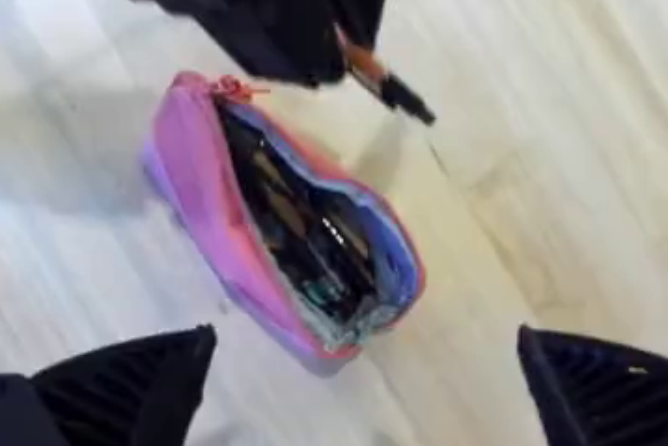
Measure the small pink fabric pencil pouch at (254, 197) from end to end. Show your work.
True size ≈ 21.8 cm
Edges: (159, 108), (389, 324)
Apparent size = √((389 - 159)² + (324 - 108)²) = 316 px
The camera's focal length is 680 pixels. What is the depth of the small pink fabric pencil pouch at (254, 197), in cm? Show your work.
Depth = focal length · true size / apparent size = 680 · 21.8 / 316 = 46.9 cm
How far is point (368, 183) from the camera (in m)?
0.541
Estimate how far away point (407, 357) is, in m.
0.523
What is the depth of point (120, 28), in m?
0.516
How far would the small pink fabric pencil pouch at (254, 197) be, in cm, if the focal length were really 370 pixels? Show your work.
Depth = focal length · true size / apparent size = 370 · 21.8 / 316 = 25.5 cm
